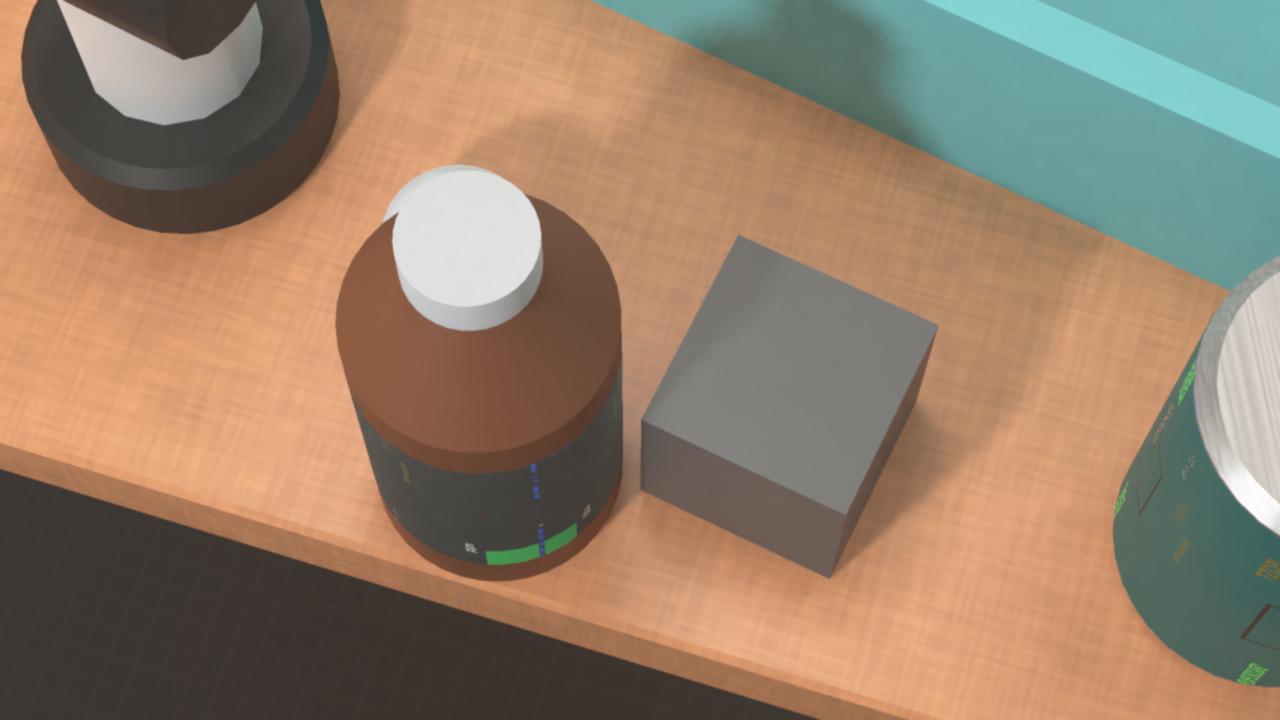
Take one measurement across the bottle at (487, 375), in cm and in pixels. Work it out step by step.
Real span ≈ 6.0 cm
Edges: (346, 379), (621, 373)
Span in the image = √((621 − 346)² + (379 − 373)²) = 275 px
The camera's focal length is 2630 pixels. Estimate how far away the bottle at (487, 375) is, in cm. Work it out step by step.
Distance = focal length × real span / span in the image = 2630 × 6.0 / 275 = 57.4 cm
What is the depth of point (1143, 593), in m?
0.633
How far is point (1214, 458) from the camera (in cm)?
55.1
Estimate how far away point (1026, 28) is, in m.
0.623
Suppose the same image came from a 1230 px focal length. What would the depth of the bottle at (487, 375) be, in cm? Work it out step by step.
Distance = focal length × real span / span in the image = 1230 × 6.0 / 275 = 26.8 cm
